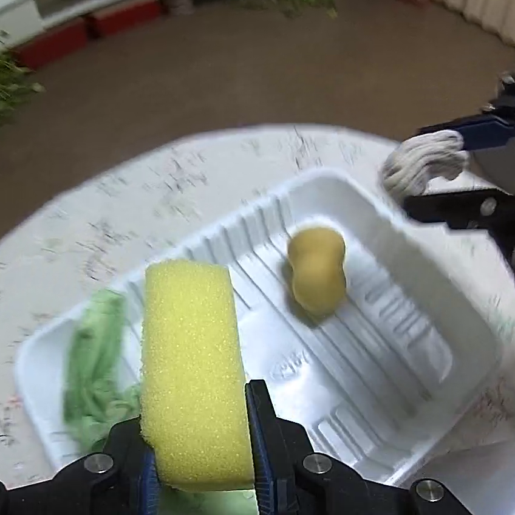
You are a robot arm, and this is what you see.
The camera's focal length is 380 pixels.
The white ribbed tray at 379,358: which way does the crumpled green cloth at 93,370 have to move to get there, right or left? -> right
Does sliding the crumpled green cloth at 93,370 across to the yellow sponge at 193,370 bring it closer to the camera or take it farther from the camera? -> closer
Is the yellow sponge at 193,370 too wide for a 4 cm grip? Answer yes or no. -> no
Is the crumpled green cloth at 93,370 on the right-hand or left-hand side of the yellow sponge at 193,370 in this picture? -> left
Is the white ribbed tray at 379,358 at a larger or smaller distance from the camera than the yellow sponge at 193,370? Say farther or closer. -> farther
